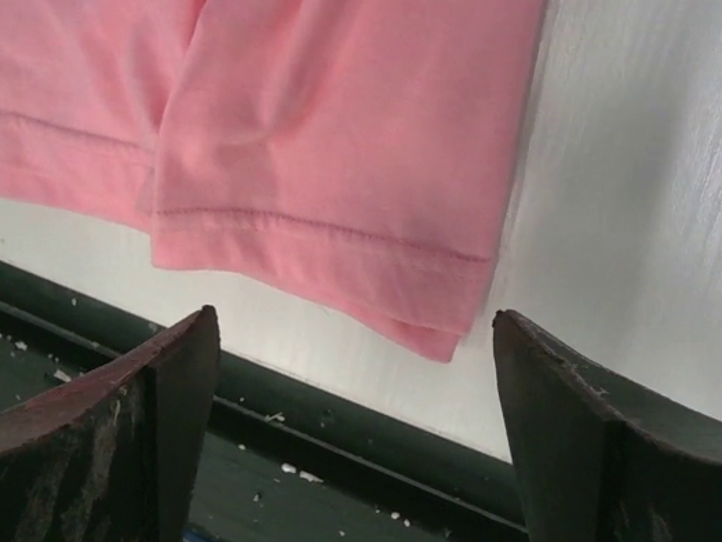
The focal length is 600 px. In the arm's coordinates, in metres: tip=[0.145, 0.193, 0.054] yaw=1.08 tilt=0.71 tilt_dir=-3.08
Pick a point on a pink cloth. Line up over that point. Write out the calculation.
Pink cloth: at (251, 61)
Where the gripper would land: (413, 268)
Error right in the picture ≈ -0.053 m
Error up in the picture ≈ 0.063 m
Picture right, in the arm's axes = (cos(yaw), sin(yaw)) = (cos(1.08), sin(1.08)) = (0.471, 0.882)
Picture up, in the arm's axes = (-sin(yaw), cos(yaw)) = (-0.882, 0.471)
Move = error right * picture right + error up * picture up = -0.053 * (0.471, 0.882) + 0.063 * (-0.882, 0.471) = (-0.081, -0.017) m
New position = tip + move = (0.145, 0.193) + (-0.081, -0.017) = (0.064, 0.176) m
Length of the move = sqrt((-0.081)^2 + (-0.017)^2) = 0.083 m
Lined up already (within 0.02 m)? 0.083 >= 0.02, so no
